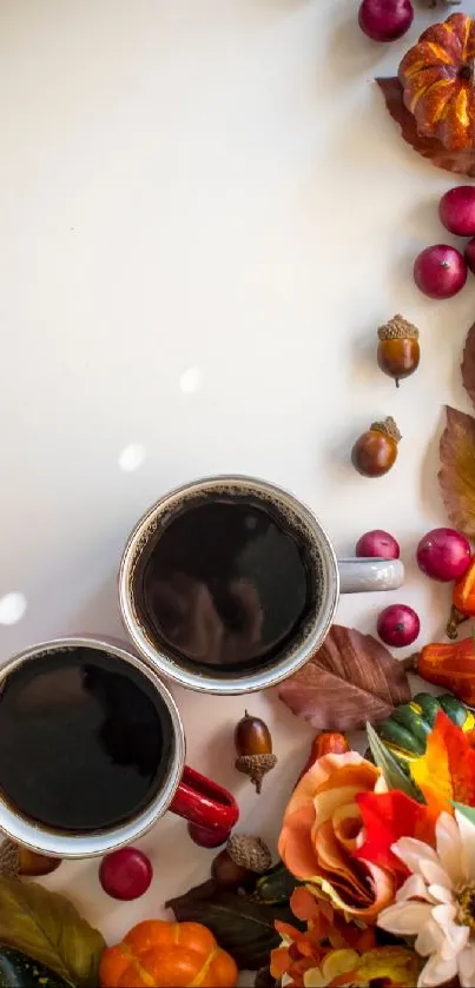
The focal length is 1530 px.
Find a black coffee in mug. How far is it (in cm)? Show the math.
Position in the image: (225, 583)
Endpoints: (140, 616), (308, 548)
Size in the image = sqrt((308 - 140)^2 + (616 - 548)^2) = 181 px
Physical size: about 7.7 cm
Depth = focal length * physical size / size in the image = 1530 * 7.7 / 181 = 65.1 cm
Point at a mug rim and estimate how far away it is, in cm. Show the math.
Position in the image: (248, 676)
Endpoints: (212, 693), (250, 478)
Size in the image = sqrt((250 - 212)^2 + (693 - 478)^2) = 218 px
Physical size: about 8.9 cm
Depth = focal length * physical size / size in the image = 1530 * 8.9 / 218 = 62.5 cm
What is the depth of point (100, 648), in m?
0.62
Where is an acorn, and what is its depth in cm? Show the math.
Position in the image: (254, 749)
Endpoints: (246, 710), (259, 791)
Size in the image = sqrt((259 - 246)^2 + (791 - 710)^2) = 82 px
Physical size: about 3.6 cm
Depth = focal length * physical size / size in the image = 1530 * 3.6 / 82 = 67.2 cm
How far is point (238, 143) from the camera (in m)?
0.69
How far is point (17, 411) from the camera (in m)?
0.68
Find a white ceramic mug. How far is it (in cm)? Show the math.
Position in the image: (322, 575)
Endpoints: (119, 601), (402, 565)
Size in the image = sqrt((402 - 119)^2 + (601 - 565)^2) = 285 px
Physical size: about 11.7 cm
Depth = focal length * physical size / size in the image = 1530 * 11.7 / 285 = 62.8 cm
